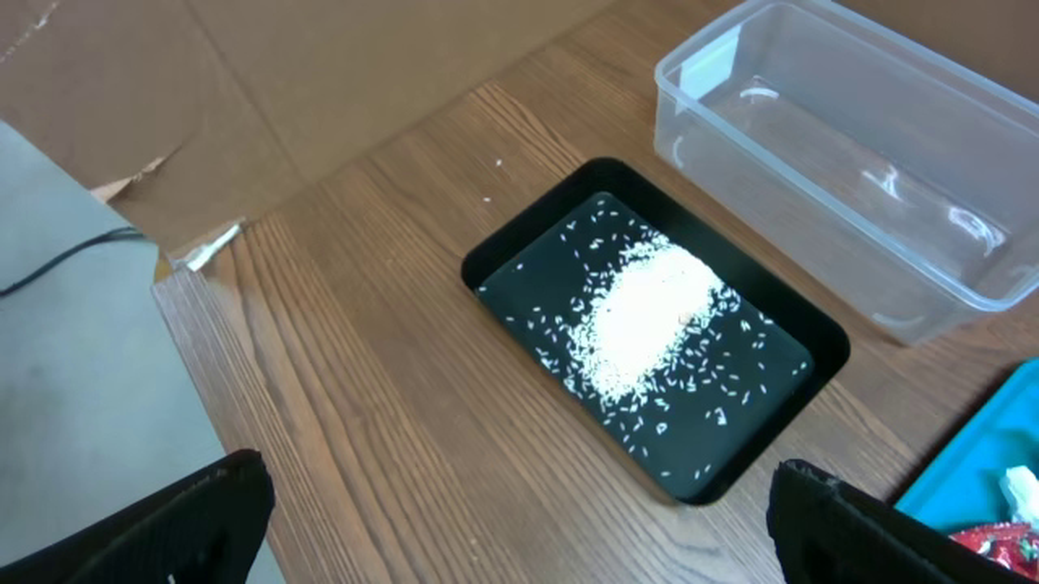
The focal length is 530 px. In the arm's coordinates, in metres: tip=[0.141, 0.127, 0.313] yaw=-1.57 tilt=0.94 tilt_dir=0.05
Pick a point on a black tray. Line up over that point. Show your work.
Black tray: at (806, 330)
Where the gripper would land: (546, 546)
Gap right in the image ≈ 0.208 m
Gap up in the image ≈ 0.155 m
Image right, in the arm's axes = (cos(yaw), sin(yaw)) = (cos(-1.57), sin(-1.57)) = (0.001, -1.000)
Image up, in the arm's axes = (-sin(yaw), cos(yaw)) = (1.000, 0.001)
Move = gap right · image right + gap up · image up = 0.208 · (0.001, -1.000) + 0.155 · (1.000, 0.001) = (0.155, -0.208) m
New position = tip + move = (0.141, 0.127) + (0.155, -0.208) = (0.296, -0.081) m
Length of the move = √(0.155² + (-0.208)²) = 0.259 m
Already lined up (within 0.02 m)? 0.259 ≥ 0.02, so no
